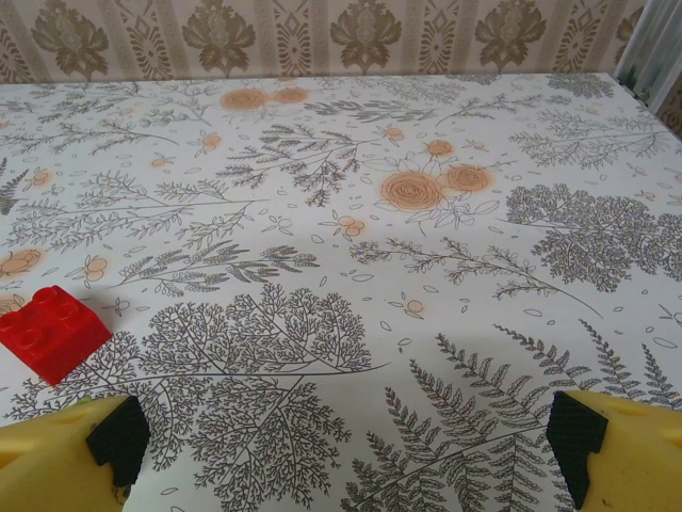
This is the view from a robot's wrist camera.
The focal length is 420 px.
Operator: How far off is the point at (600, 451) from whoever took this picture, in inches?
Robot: About 3.1 in.
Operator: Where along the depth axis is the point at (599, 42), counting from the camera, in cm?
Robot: About 41.2 cm.
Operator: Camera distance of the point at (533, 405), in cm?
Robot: About 17.5 cm.
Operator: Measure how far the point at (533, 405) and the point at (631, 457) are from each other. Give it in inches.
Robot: About 4.5 in.
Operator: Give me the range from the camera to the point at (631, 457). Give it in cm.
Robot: About 6.9 cm.
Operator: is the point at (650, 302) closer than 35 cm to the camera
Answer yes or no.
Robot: Yes.
